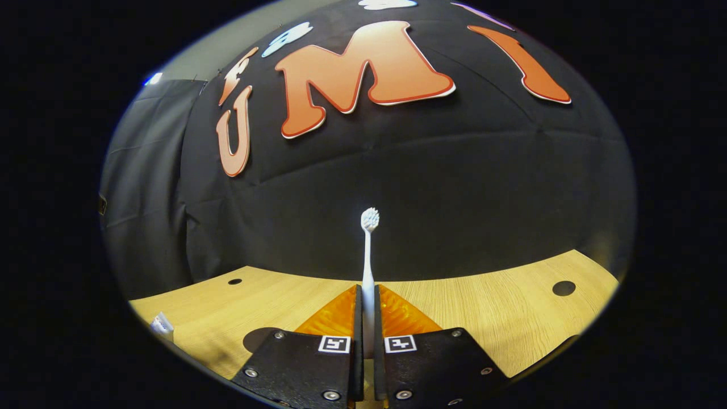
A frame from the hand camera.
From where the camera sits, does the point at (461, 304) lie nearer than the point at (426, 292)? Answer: Yes
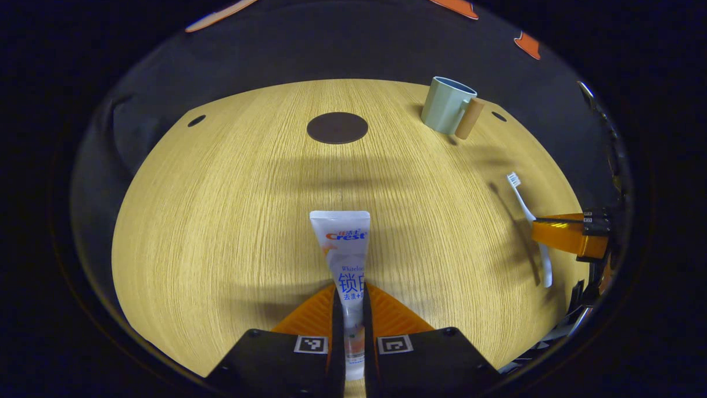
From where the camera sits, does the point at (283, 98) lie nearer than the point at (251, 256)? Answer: No
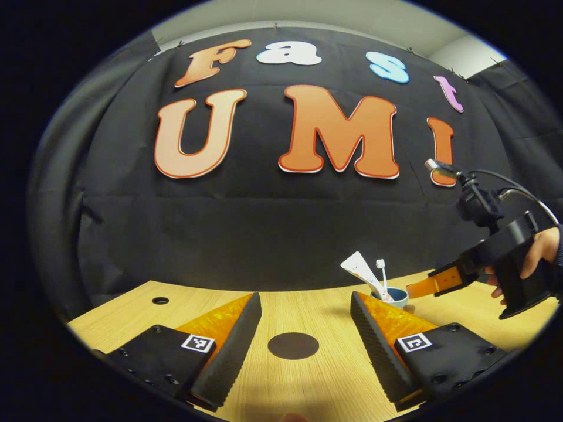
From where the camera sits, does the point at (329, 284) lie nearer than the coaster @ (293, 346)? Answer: No
